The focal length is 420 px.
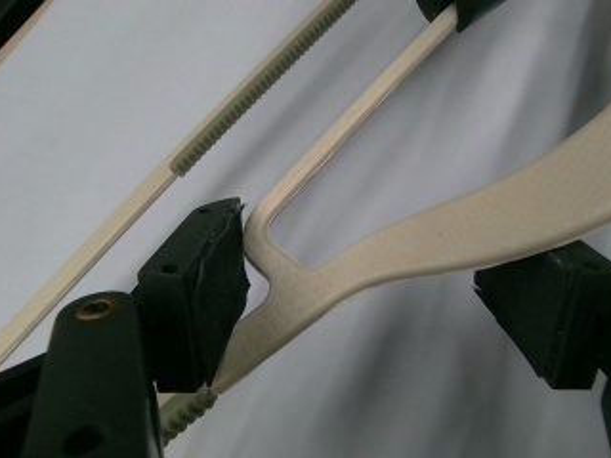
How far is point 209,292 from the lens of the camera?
0.261 ft

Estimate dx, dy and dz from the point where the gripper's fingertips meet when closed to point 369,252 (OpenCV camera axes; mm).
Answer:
(-5, 3, -23)

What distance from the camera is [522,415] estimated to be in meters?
0.102

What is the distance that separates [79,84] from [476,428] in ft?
0.974

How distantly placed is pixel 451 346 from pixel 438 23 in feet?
0.296

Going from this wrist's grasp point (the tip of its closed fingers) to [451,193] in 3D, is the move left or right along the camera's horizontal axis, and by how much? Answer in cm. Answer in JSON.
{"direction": "right", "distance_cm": 3.2}

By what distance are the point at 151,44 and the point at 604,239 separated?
10.46 inches

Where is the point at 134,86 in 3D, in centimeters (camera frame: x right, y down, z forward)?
(-9.9, -8.3, 25.0)

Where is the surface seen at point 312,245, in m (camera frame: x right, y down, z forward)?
(0.003, 0.006, 0.151)

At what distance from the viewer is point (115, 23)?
11.83 inches

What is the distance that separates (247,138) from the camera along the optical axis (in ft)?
0.624

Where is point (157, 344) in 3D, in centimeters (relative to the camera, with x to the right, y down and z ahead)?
(-2.6, 2.0, 7.5)

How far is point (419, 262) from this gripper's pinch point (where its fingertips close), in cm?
3.0

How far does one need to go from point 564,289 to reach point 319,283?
0.048 metres

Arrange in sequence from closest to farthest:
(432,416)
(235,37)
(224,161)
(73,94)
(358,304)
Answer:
(432,416) < (358,304) < (224,161) < (235,37) < (73,94)

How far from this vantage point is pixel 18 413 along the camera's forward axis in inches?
2.63

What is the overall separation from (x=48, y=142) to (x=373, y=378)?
0.242 metres

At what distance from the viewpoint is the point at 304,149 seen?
17.3cm

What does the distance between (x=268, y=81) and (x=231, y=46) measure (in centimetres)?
11.5

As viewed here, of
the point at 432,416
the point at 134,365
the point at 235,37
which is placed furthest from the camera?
the point at 235,37

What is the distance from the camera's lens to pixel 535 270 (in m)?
0.074

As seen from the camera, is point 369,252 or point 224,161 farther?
point 224,161

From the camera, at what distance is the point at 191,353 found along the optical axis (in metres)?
0.075

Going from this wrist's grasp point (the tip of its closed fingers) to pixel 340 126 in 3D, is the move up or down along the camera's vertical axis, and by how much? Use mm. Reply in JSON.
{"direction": "up", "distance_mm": 29}

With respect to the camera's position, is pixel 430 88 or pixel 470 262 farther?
pixel 430 88

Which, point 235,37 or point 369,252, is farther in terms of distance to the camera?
point 235,37

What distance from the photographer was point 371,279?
0.086 m
